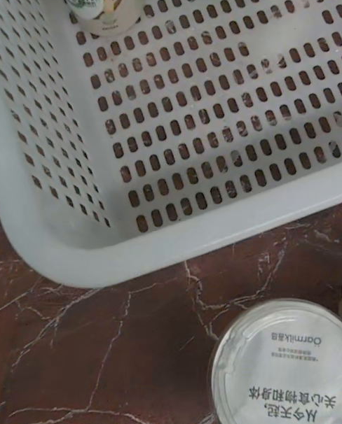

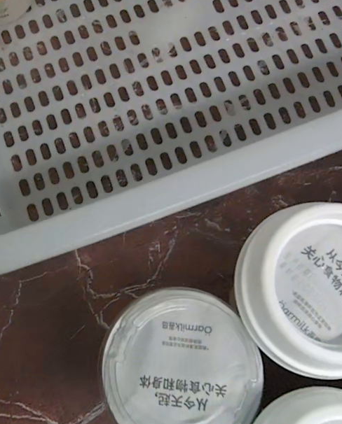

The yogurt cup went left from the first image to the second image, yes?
Yes.
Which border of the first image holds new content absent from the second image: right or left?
Left.
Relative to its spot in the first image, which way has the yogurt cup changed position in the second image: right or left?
Left.
